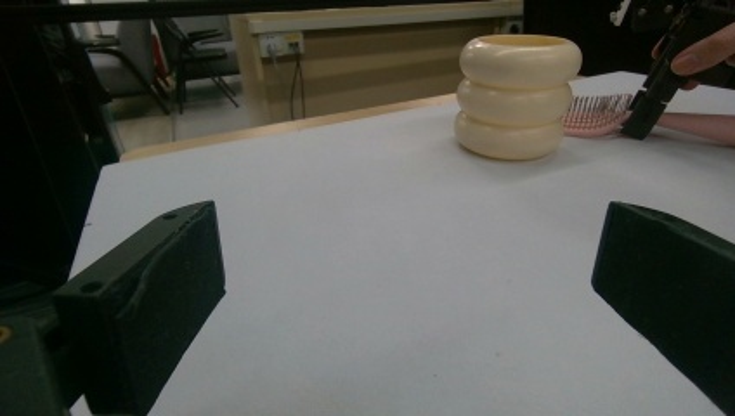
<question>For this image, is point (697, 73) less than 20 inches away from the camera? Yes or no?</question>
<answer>yes</answer>
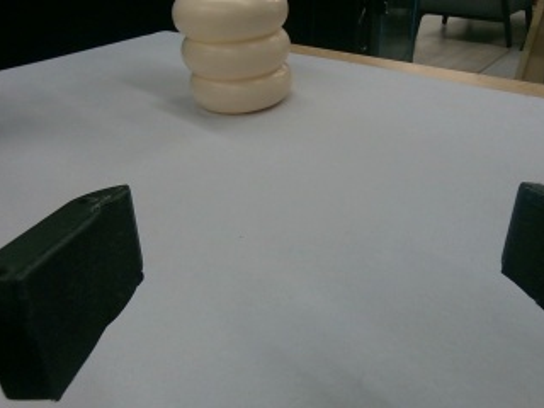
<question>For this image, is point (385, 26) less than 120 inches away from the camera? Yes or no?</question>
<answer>yes</answer>
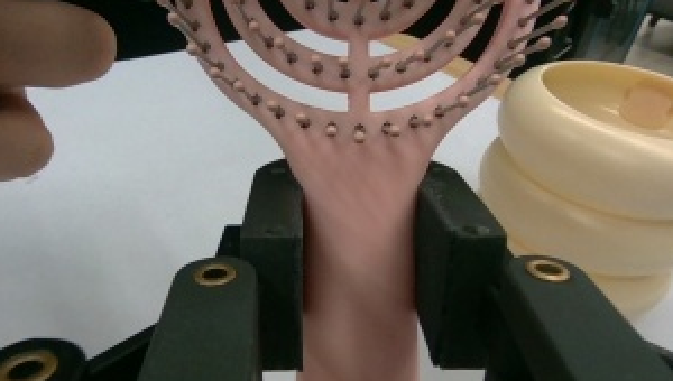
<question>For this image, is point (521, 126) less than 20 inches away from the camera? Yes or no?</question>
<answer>yes</answer>
